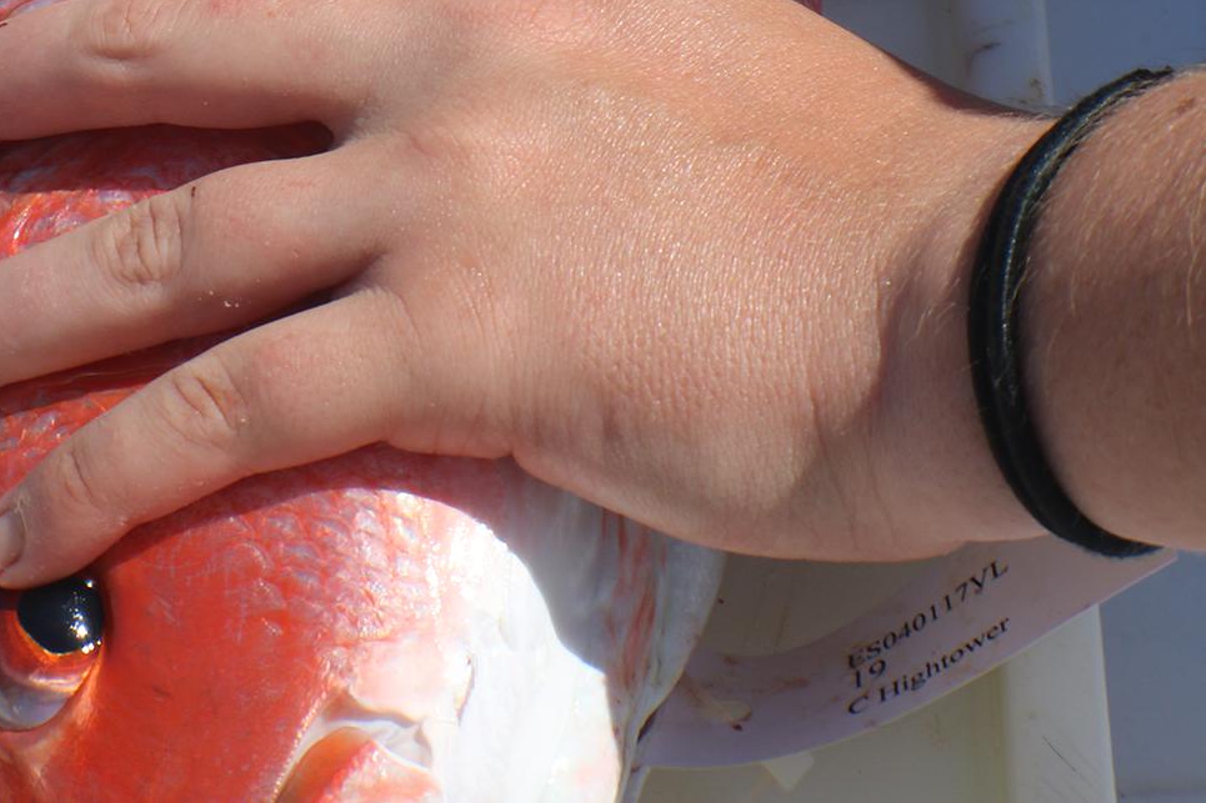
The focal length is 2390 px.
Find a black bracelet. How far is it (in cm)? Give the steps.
Location: (1004, 324)
Edge pixels: (1026, 507), (1071, 106)
Span in the image = sqrt((1071 - 1026)^2 + (507 - 106)^2) = 404 px
True span: about 5.6 cm
Depth = focal length * true span / span in the image = 2390 * 5.6 / 404 = 33.1 cm
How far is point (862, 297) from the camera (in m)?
0.354
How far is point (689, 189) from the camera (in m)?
0.375
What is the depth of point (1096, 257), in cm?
32.2
